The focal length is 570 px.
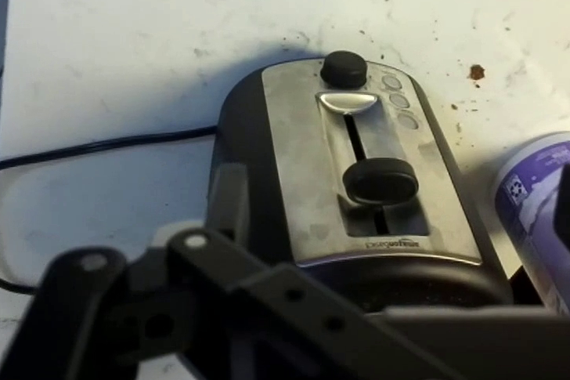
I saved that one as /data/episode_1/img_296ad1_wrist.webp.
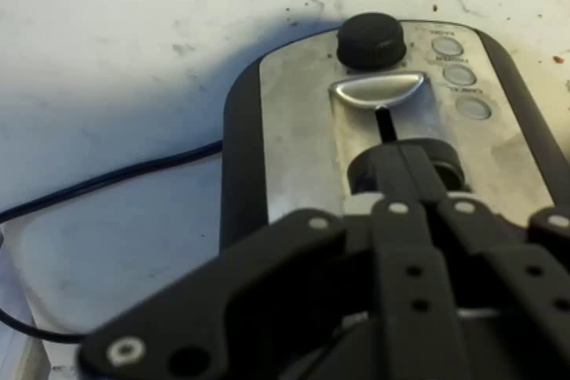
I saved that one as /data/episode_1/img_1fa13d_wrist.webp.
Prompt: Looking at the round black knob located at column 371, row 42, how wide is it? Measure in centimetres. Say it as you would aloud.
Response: three centimetres

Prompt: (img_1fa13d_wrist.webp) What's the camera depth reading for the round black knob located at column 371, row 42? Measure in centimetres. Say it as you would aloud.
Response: twenty-three centimetres

